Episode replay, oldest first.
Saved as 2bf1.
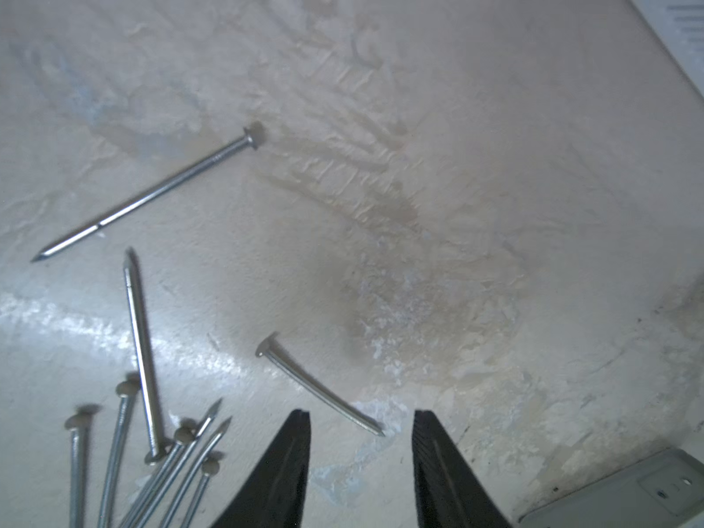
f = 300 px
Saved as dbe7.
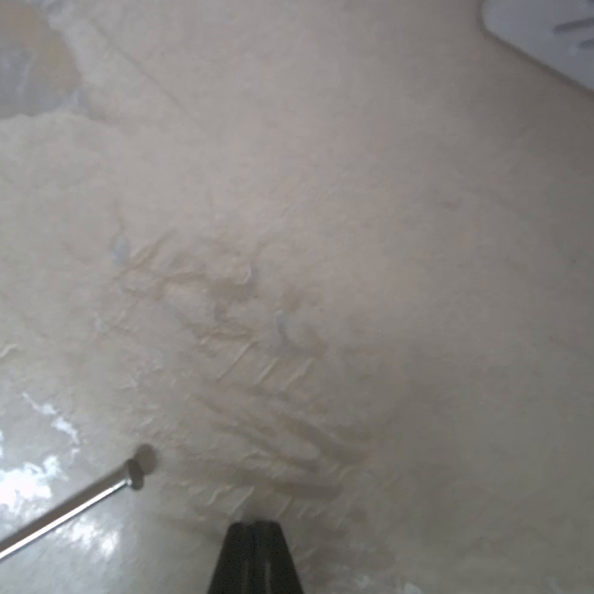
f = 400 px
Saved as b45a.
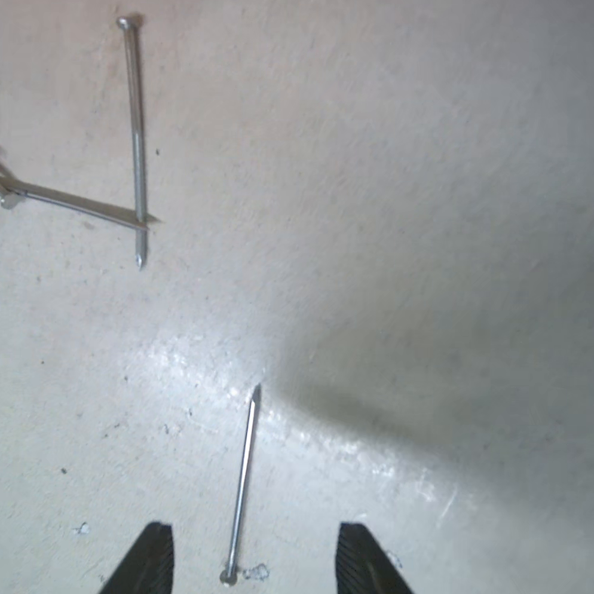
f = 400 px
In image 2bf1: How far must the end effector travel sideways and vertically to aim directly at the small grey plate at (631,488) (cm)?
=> Right: 18.4 cm, then down: 13.4 cm.
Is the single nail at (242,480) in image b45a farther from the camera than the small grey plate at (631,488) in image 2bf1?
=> No.
